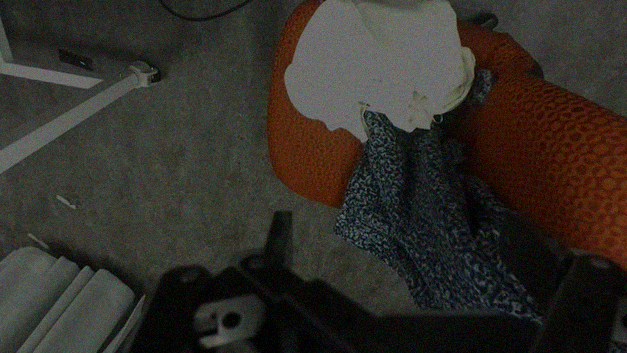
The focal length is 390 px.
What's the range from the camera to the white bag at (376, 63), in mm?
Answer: 715 mm
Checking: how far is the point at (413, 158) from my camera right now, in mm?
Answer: 774 mm
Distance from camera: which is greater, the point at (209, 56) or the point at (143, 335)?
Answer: the point at (209, 56)
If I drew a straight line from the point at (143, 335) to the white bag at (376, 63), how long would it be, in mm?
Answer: 691 mm
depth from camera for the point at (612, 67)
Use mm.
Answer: 1190 mm
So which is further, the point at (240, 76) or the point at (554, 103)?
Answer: the point at (240, 76)
